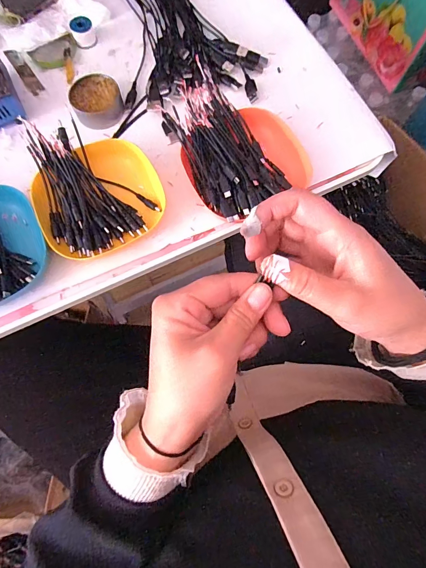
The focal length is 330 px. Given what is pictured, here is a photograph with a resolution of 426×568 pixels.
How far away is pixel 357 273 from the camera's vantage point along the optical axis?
21.6cm

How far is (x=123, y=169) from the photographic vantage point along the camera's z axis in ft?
1.31

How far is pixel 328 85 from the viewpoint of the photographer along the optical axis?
1.486 feet

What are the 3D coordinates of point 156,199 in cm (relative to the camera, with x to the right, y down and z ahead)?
(-6.7, -10.1, 39.6)

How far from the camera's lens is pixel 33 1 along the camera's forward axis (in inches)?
18.78

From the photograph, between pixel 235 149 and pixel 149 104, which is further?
pixel 149 104

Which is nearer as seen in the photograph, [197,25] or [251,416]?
[251,416]

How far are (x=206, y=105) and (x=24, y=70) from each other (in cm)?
28.1

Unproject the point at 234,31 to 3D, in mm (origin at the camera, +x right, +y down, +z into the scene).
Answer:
(30, -361, 477)

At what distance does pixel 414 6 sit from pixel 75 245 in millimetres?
805

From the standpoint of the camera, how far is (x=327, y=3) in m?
0.84

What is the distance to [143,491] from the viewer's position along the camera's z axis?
0.22 m

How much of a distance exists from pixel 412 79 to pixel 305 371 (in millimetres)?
787

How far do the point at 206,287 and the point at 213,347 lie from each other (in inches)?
1.58

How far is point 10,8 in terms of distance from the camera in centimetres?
48.0

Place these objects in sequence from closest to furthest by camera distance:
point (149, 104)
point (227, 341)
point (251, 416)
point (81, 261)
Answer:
1. point (227, 341)
2. point (251, 416)
3. point (81, 261)
4. point (149, 104)

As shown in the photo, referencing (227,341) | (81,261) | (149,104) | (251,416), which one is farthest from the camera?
(149,104)

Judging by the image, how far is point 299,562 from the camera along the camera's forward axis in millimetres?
182

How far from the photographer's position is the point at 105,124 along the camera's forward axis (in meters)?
0.44

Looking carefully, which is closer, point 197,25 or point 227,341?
point 227,341

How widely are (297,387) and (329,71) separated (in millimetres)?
425

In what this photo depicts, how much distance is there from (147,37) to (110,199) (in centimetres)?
26.7

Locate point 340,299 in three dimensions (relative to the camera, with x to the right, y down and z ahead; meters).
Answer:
(0.081, 0.010, 0.212)
